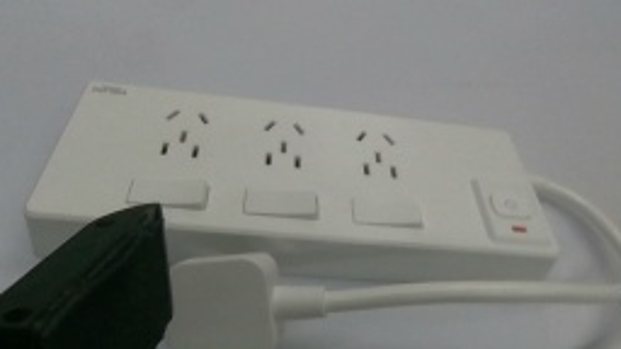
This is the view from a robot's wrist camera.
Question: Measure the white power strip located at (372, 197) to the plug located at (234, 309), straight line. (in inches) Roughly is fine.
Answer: Best guess: 3 inches.

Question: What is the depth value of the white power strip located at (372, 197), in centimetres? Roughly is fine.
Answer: Looks like 23 centimetres.

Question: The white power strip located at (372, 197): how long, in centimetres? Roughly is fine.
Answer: My estimate is 21 centimetres.

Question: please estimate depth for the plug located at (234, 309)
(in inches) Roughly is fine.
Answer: Maybe 7 inches.

